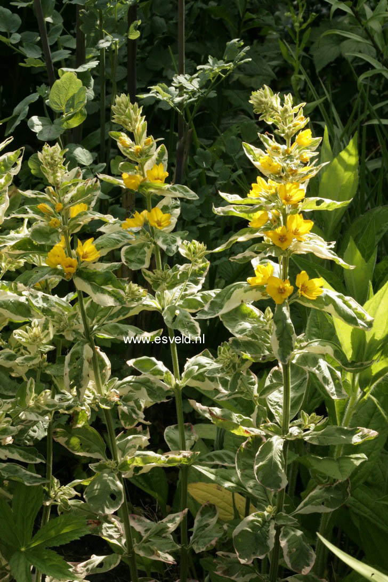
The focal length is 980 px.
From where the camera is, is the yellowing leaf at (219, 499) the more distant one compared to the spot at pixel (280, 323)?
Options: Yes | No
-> Yes
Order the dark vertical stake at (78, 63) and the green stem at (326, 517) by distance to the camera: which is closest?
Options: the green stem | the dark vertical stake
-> the green stem
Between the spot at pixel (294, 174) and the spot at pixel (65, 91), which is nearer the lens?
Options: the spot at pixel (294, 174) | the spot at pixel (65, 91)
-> the spot at pixel (294, 174)
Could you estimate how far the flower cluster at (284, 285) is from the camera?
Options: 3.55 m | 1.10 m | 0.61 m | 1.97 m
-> 1.10 m
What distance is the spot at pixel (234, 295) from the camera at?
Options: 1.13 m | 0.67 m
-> 1.13 m
